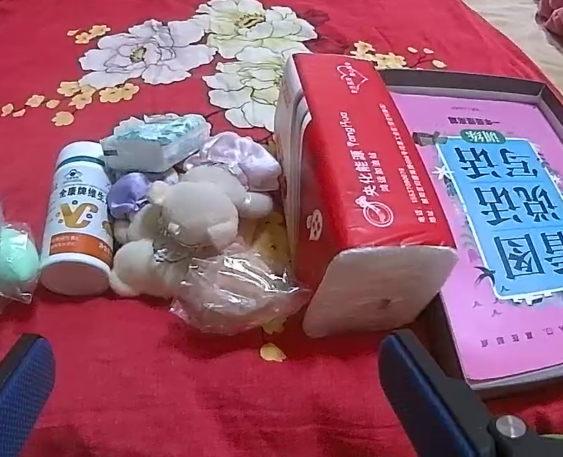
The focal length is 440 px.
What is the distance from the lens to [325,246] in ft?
0.71

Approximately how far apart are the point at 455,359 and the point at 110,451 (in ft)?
0.63

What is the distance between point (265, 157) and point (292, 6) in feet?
1.16

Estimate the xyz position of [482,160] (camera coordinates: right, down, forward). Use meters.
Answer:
(0.182, -0.059, 0.365)

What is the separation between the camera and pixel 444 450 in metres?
0.08

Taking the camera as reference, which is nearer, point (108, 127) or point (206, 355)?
point (206, 355)

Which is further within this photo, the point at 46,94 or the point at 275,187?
the point at 46,94

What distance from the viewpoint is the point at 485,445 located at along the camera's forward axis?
0.241ft

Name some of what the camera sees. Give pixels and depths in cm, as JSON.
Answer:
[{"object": "red floral blanket", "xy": [165, 359], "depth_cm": 23.4}, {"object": "white supplement bottle", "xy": [80, 226], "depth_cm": 25.6}, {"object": "cream plush toy", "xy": [179, 226], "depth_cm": 24.3}, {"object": "pink book", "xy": [531, 214], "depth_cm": 32.8}, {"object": "red tissue pack", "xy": [361, 191], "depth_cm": 22.5}]

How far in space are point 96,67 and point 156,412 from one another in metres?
0.39

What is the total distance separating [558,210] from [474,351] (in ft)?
0.56

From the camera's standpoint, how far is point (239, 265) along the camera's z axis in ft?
0.76

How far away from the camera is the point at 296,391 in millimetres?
228

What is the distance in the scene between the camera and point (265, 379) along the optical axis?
232 millimetres

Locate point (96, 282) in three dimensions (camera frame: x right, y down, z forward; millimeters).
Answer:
(-116, 35, 259)

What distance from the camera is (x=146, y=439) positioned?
20.4cm

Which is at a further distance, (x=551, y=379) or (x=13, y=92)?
(x=13, y=92)

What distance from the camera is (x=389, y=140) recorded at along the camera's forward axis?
0.26 meters
